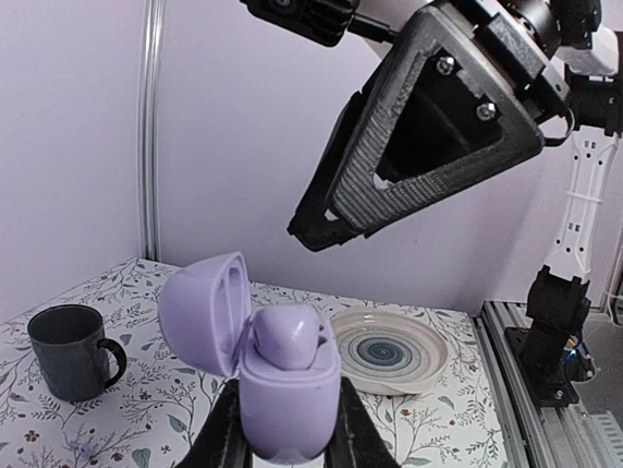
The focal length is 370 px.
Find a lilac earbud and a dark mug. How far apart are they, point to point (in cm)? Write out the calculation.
Lilac earbud: at (285, 330), depth ≈ 6.6 cm
Dark mug: at (68, 358), depth ≈ 31.7 cm
Gap in the image plane ≈ 26.3 cm
Depth gap = 31.7 - 6.6 = 25.1 cm
Distance = sqrt(gap in the image plane^2 + depth gap^2) = sqrt(26.3^2 + 25.1^2) = 36.4 cm
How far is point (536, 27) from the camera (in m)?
0.151
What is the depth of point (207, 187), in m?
0.757
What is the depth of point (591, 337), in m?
0.471
